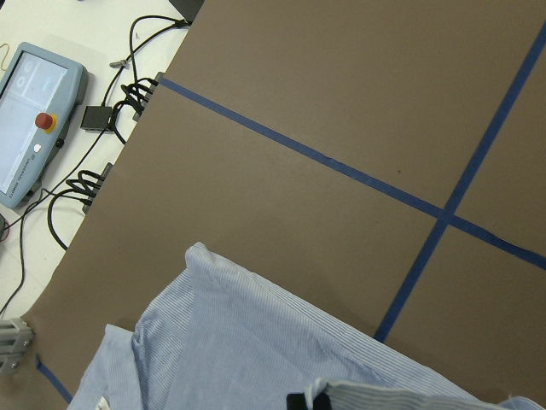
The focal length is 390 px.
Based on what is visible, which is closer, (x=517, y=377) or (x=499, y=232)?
(x=517, y=377)

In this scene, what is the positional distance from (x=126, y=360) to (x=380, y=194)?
33.6cm

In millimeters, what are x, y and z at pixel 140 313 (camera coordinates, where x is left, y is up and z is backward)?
(159, -131, -469)

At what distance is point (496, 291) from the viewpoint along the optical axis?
33.4cm

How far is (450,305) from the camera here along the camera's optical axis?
34.5cm

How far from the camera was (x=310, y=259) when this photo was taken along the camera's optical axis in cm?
40.3

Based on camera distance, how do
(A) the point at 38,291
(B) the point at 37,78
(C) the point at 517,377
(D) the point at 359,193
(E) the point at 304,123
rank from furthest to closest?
(B) the point at 37,78
(A) the point at 38,291
(E) the point at 304,123
(D) the point at 359,193
(C) the point at 517,377

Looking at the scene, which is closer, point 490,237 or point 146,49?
point 490,237

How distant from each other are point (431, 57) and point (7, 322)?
594 millimetres

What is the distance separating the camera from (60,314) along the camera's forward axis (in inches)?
20.29

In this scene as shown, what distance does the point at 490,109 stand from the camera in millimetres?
369

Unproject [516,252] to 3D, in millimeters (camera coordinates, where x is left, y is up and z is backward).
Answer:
(-206, -41, -335)

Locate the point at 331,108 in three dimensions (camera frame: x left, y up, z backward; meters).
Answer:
(-0.063, 0.105, -0.433)

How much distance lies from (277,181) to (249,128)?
0.079m

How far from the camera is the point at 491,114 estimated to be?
0.367 metres

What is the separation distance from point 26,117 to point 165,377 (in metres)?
0.595

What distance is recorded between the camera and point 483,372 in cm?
32.4

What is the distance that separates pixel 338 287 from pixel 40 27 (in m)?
0.879

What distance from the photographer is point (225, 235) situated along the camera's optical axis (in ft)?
1.470

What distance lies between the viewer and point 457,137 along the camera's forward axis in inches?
14.75

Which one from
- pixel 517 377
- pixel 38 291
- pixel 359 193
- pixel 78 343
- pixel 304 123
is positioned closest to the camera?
pixel 517 377

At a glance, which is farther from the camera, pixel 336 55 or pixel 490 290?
pixel 336 55

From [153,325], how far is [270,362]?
0.151 m
